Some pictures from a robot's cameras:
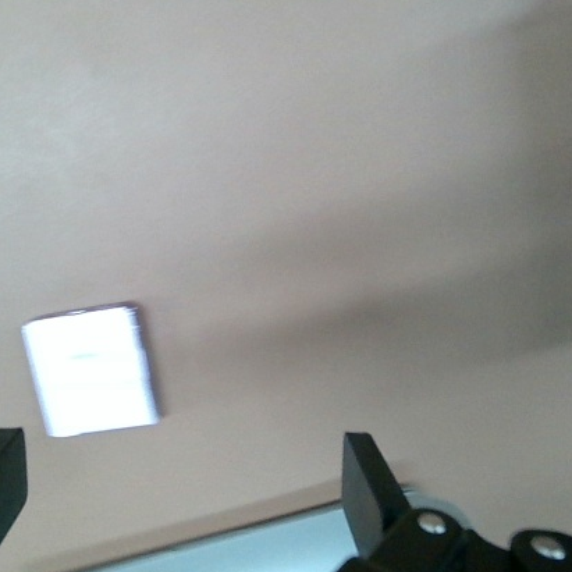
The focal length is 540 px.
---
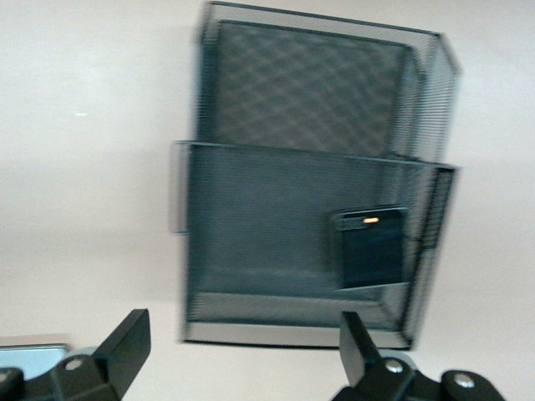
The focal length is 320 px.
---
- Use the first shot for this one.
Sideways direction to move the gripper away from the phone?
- right
